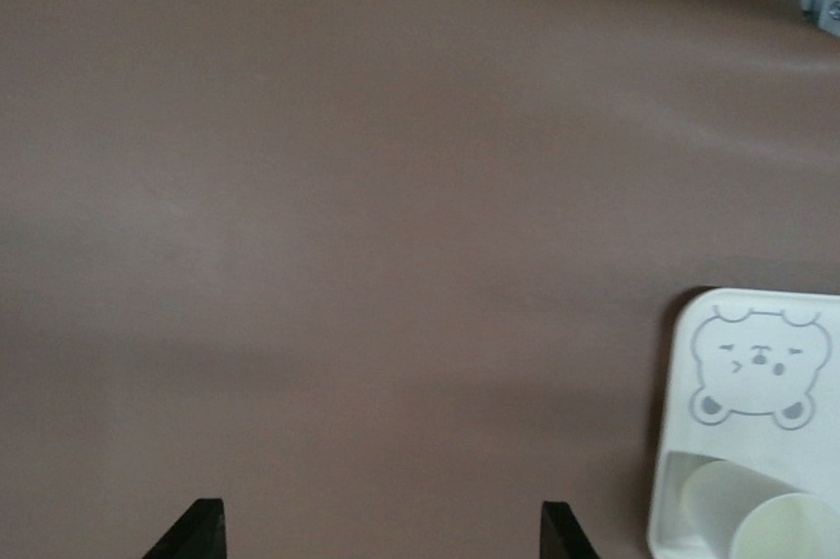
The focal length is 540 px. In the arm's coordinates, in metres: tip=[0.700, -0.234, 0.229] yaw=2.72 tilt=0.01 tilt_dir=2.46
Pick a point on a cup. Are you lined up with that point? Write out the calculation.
Cup: at (785, 545)
Where the gripper would land: (400, 383)
Gap right in the picture ≈ 0.247 m
Gap up in the picture ≈ -0.099 m
Picture right, in the arm's axes = (cos(yaw), sin(yaw)) = (cos(2.72), sin(2.72)) = (-0.912, 0.409)
Picture up, in the arm's axes = (-sin(yaw), cos(yaw)) = (-0.409, -0.912)
Move = gap right × picture right + gap up × picture up = 0.247 × (-0.912, 0.409) + (-0.099) × (-0.409, -0.912) = (-0.185, 0.191) m
Goal = tip + move = (0.700, -0.234) + (-0.185, 0.191) = (0.515, -0.043) m
Distance to move = √((-0.185)² + 0.191²) = 0.266 m
Lined up (within 0.02 m)? 0.266 ≥ 0.02, so no
